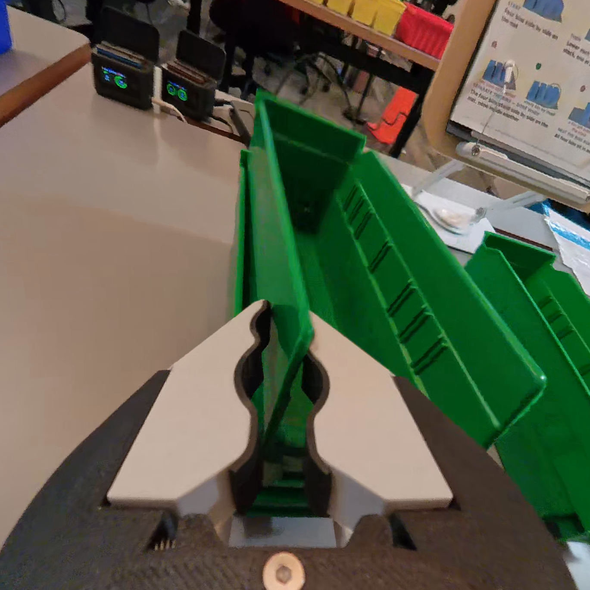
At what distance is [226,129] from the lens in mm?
604

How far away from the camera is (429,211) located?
0.64 m

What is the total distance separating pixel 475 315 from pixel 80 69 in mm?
673

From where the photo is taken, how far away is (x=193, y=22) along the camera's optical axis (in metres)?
1.83

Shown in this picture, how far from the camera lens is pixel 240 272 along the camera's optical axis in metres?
0.18

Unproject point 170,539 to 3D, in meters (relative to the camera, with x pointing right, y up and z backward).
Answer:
(-0.022, -0.043, -0.055)

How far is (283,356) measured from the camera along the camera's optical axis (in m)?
0.12

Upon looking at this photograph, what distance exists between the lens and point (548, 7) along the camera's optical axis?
441 millimetres

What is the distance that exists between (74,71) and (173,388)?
2.345 ft

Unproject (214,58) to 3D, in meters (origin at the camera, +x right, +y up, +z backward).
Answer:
(-0.123, 0.347, -0.580)

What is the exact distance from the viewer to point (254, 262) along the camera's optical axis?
208 millimetres

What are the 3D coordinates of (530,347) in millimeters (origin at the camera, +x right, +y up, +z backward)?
(215, -52, -317)

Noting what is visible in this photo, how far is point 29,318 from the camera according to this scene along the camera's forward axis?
261 mm

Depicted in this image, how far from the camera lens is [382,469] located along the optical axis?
0.07m
